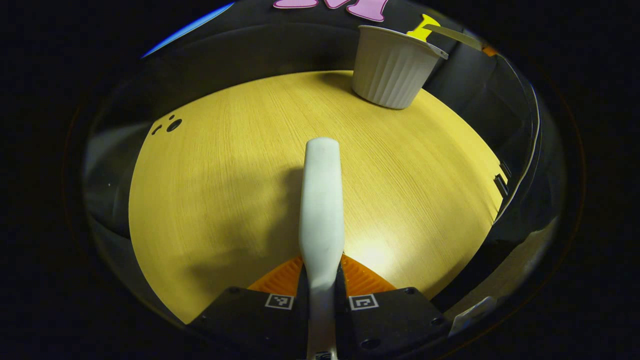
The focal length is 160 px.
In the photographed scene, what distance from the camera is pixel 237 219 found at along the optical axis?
0.163 metres

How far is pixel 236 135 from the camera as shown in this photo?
21.6cm

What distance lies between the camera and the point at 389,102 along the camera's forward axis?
0.268 m

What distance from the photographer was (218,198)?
0.561 ft

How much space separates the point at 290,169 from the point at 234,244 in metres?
0.124

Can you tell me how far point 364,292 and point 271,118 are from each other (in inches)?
10.93

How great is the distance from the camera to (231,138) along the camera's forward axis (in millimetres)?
213

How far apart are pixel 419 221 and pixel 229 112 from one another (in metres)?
0.374

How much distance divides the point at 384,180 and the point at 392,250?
103 millimetres

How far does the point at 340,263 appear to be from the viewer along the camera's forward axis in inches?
4.35

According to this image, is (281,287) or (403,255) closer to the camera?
(281,287)

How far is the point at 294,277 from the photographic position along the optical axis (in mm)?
91

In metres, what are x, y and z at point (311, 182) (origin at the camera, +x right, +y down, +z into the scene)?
(-0.006, 0.000, 0.118)

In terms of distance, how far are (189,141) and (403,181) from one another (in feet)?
1.175

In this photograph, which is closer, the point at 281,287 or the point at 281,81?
the point at 281,287

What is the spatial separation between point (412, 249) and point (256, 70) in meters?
0.476

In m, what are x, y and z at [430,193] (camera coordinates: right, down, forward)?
(0.170, 0.019, 0.201)

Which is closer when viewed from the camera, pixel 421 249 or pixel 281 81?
pixel 421 249

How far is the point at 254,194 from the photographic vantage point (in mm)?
179

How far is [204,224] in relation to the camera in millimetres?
154

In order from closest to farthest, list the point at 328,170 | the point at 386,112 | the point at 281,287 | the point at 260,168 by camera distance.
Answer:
the point at 281,287 → the point at 328,170 → the point at 260,168 → the point at 386,112

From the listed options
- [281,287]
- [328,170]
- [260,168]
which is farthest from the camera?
[260,168]

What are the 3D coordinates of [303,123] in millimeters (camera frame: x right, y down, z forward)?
(-26, -106, 236)
